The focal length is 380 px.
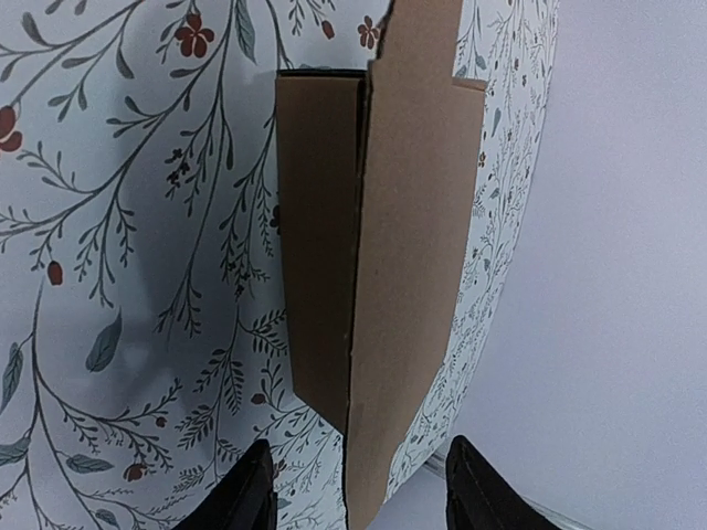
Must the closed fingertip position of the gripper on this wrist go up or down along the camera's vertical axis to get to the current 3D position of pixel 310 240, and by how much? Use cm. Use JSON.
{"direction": "up", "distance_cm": 6.2}

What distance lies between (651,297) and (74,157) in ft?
2.005

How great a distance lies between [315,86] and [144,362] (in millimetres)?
127

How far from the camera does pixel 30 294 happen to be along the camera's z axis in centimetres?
9.0

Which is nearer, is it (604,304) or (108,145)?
(108,145)

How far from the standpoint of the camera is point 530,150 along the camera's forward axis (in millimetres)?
465

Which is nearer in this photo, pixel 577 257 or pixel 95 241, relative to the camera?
pixel 95 241

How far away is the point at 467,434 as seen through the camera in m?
0.633

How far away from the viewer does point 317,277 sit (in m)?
0.163

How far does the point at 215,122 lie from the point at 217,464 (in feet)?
0.590

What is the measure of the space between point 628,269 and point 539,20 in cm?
36.0

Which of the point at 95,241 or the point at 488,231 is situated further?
the point at 488,231

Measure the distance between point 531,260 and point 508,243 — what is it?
0.199ft

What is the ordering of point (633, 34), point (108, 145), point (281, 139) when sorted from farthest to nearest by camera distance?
point (633, 34) > point (281, 139) > point (108, 145)

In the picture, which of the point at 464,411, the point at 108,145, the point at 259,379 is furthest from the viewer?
the point at 464,411

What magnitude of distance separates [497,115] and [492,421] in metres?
0.513

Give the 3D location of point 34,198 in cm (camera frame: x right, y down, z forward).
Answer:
(-9.7, -1.9, 8.4)

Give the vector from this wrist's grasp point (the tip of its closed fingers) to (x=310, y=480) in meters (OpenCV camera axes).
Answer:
(-0.039, 0.132, 0.187)

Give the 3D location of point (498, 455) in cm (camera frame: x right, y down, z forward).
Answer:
(26.3, 35.4, 59.6)

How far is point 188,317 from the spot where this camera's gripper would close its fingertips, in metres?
0.093

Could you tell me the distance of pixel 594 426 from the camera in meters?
0.484

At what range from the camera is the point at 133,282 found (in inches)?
4.76

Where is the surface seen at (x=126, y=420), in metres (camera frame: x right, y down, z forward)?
(-0.098, 0.068, 0.132)

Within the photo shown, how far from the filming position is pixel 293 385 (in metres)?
0.217

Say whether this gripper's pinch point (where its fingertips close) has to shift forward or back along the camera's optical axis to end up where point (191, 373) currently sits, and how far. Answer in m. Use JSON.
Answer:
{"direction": "forward", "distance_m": 0.062}

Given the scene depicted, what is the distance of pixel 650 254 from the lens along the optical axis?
1.370ft

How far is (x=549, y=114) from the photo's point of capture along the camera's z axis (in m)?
0.480
